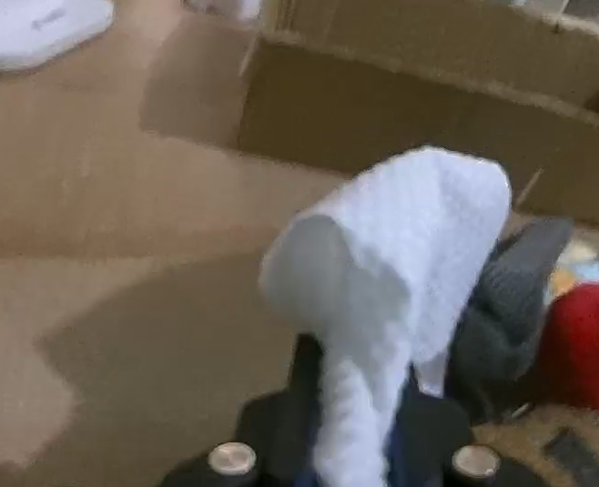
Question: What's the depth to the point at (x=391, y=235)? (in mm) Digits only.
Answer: 104

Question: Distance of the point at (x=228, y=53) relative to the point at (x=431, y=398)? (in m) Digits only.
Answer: 0.290

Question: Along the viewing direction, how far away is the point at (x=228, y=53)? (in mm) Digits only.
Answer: 335

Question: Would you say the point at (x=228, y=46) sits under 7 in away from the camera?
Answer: No

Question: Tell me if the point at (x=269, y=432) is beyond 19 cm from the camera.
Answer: No

